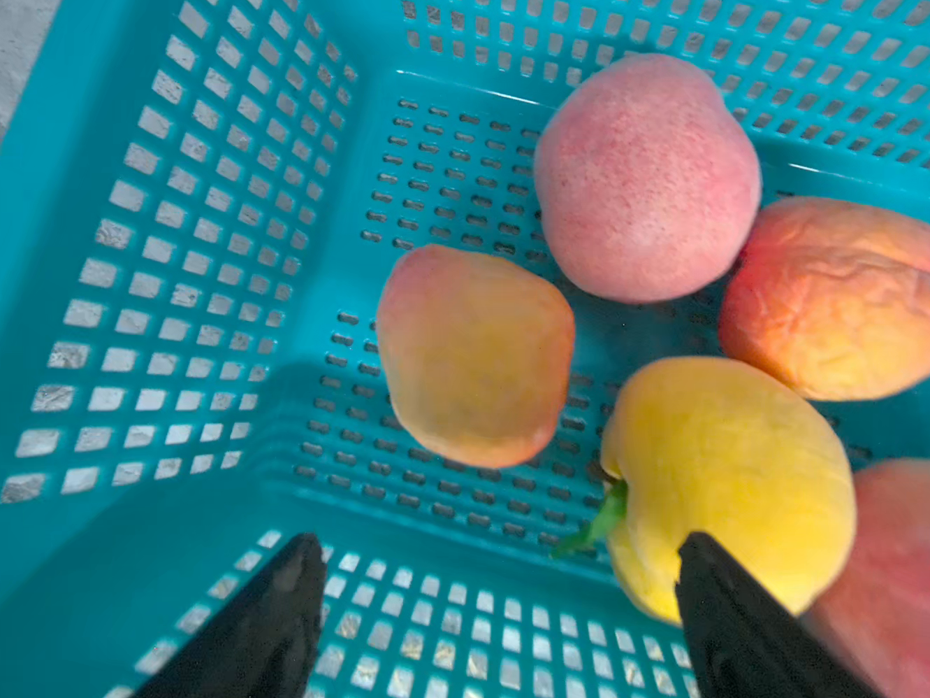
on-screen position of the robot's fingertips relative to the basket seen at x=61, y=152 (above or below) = below
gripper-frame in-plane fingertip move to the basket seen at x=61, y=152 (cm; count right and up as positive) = -11, 7
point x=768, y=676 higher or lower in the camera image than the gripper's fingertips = lower
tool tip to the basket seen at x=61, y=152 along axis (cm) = 5
